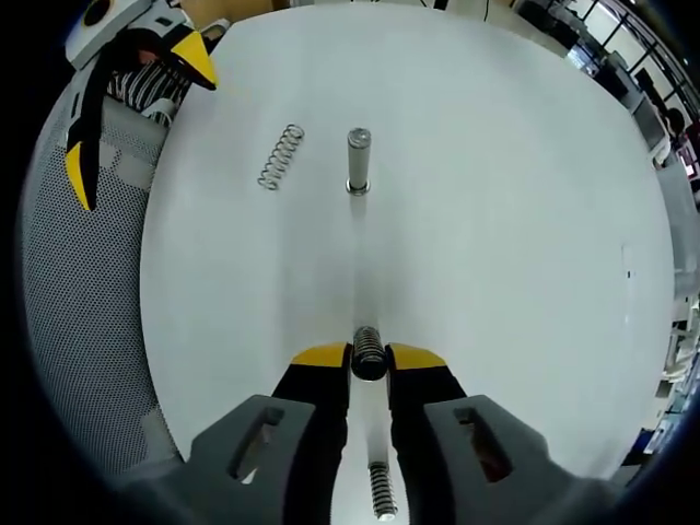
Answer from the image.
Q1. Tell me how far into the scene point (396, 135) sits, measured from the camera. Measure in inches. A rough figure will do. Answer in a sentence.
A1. It's about 7 inches away.

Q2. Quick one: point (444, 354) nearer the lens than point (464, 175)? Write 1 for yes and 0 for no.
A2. 1

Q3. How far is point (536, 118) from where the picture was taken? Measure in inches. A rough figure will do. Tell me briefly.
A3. 8 inches, roughly.

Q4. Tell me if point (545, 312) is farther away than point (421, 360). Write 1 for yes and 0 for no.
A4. 1

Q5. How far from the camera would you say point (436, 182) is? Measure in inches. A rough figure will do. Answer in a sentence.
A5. It's about 7 inches away.

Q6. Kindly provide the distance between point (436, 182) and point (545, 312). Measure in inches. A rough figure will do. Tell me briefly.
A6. About 6 inches.

